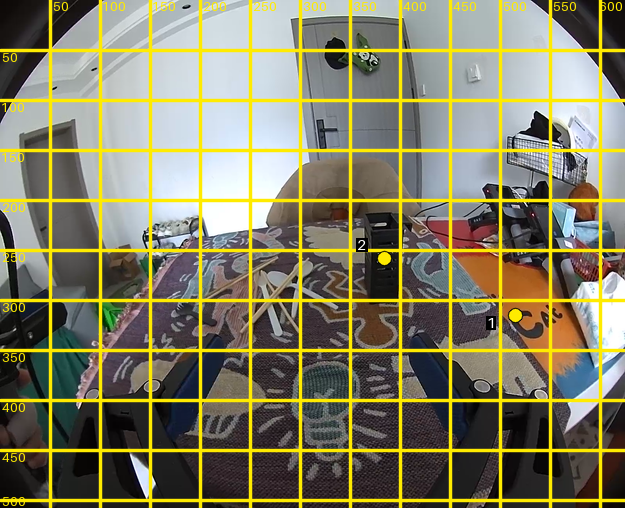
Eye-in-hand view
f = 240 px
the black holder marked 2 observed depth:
32.6 centimeters
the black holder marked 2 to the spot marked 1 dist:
25.1 centimeters
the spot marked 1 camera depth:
29.0 centimeters
